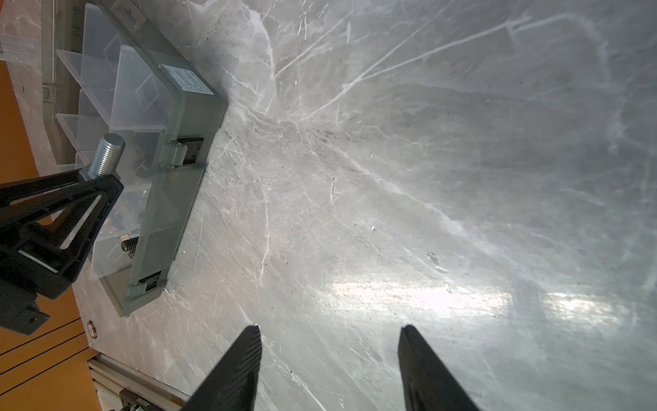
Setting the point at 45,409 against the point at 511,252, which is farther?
the point at 45,409

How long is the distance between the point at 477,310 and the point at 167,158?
0.810 feet

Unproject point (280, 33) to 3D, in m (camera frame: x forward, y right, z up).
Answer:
(0.186, -0.035, 0.118)

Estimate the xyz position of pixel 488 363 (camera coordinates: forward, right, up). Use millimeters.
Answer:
(160, 95, -87)

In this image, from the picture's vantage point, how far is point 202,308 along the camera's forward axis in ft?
1.062

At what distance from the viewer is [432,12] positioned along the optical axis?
0.441 ft

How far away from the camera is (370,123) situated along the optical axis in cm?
16.5

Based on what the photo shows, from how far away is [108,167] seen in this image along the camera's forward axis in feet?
0.694

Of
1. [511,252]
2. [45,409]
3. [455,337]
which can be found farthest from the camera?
[45,409]

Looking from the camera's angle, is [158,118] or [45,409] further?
[45,409]

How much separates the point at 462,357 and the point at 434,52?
17.1 cm

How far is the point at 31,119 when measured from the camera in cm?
54.6

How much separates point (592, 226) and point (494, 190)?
0.041 metres

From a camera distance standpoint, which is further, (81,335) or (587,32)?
(81,335)

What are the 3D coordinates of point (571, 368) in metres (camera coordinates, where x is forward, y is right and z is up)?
(0.138, 0.125, -0.078)

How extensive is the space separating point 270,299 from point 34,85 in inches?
25.31

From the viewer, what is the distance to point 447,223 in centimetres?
15.5

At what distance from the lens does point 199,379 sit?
0.367 meters

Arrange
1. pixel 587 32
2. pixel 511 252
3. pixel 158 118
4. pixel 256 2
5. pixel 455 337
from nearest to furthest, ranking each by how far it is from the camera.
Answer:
pixel 587 32 < pixel 511 252 < pixel 455 337 < pixel 256 2 < pixel 158 118

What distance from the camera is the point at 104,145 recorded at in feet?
0.666

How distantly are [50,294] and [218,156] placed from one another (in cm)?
15.2

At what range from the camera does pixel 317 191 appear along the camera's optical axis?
198 millimetres

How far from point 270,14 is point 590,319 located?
10.14 inches
